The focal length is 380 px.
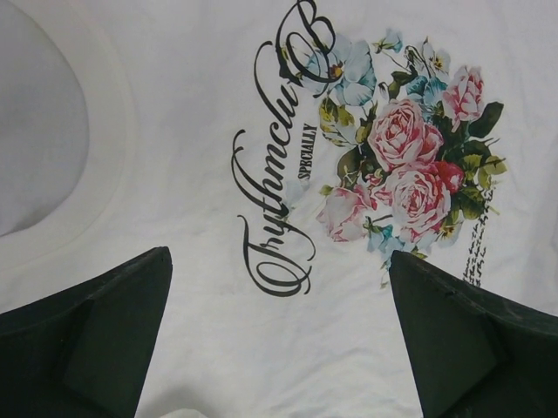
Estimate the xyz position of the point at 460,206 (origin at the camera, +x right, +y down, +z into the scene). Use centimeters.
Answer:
(17.6, -0.2, 36.0)

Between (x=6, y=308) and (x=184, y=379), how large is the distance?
5.28 inches

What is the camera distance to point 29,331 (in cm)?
6.9

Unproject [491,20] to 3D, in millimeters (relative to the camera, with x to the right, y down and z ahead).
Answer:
(188, -167, 328)

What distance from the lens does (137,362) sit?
11.6 centimetres

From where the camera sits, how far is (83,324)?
8.5 centimetres

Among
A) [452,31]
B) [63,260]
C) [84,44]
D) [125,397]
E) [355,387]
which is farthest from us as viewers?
[355,387]

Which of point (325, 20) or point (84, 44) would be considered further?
point (325, 20)

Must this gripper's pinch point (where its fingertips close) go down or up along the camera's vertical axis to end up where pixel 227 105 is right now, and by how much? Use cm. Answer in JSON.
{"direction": "up", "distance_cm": 9.1}

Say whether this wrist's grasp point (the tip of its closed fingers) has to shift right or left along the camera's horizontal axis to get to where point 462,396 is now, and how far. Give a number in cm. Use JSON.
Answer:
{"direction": "right", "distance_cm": 4.4}

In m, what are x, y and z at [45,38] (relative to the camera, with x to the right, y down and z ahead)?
(-0.134, -0.098, 0.218)

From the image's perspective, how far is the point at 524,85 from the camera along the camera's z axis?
0.359 m

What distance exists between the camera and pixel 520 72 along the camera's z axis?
35.4 cm

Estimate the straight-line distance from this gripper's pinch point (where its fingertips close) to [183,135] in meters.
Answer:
0.143

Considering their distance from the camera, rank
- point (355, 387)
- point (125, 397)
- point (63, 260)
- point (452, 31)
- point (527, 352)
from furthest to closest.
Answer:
point (355, 387) > point (452, 31) > point (63, 260) > point (125, 397) > point (527, 352)

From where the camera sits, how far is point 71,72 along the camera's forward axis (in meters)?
0.226

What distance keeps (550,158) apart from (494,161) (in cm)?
8.4

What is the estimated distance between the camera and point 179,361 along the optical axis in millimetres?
292

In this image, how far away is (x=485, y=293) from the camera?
0.313 ft

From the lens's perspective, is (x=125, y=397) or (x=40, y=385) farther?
(x=125, y=397)

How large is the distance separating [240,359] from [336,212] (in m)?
0.146

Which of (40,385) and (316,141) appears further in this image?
(316,141)

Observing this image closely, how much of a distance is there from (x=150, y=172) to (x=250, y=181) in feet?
0.231

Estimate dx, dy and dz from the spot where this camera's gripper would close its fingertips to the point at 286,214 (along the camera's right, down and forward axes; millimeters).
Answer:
(6, -14, 148)

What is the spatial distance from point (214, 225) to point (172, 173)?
1.88 inches

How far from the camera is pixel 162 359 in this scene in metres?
0.286

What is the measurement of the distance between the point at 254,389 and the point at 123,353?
0.805 feet
